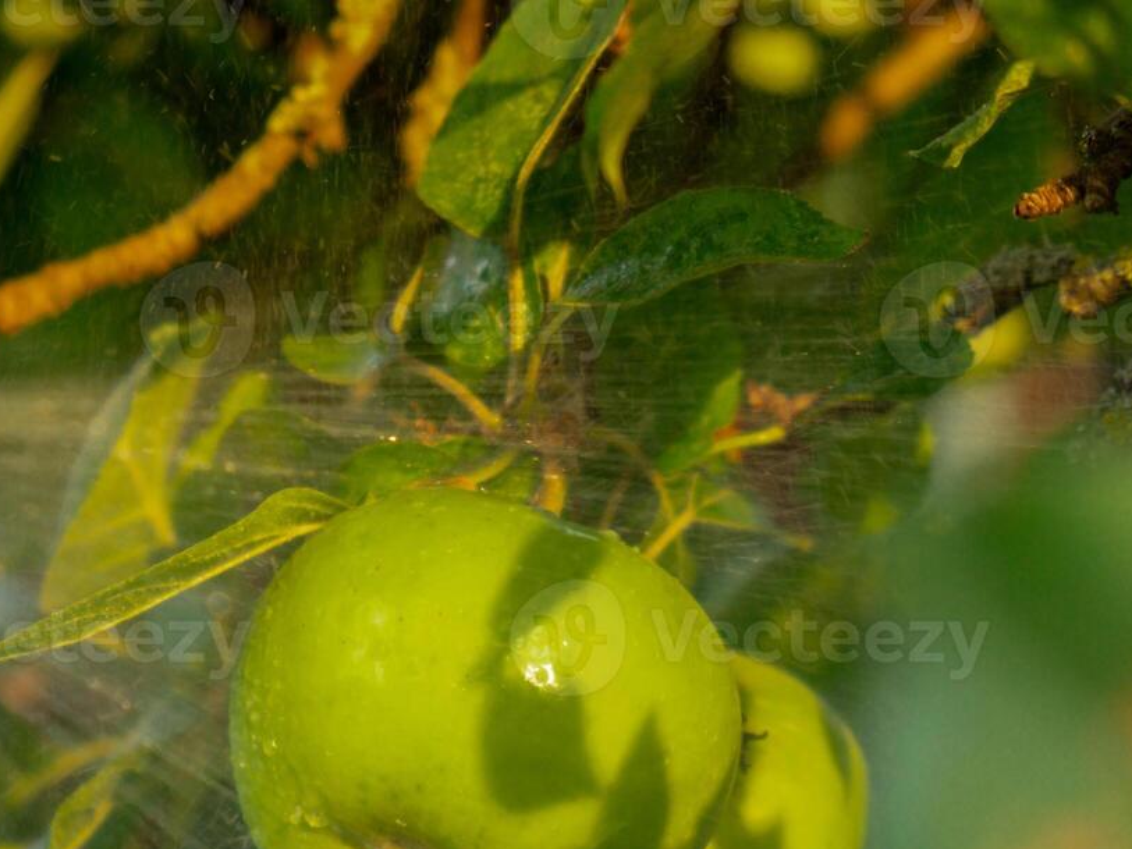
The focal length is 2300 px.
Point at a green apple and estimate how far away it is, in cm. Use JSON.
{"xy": [481, 727], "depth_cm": 31.7}
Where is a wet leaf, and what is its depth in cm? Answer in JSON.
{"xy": [166, 579], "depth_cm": 31.0}
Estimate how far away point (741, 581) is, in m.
0.390
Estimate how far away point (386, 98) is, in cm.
43.0
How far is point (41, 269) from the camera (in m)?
0.492
